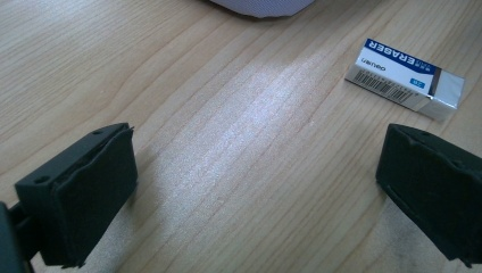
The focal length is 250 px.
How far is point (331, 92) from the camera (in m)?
0.111
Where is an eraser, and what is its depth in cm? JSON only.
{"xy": [405, 79], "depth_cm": 10.1}
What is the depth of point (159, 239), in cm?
8.7
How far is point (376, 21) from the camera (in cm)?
12.9
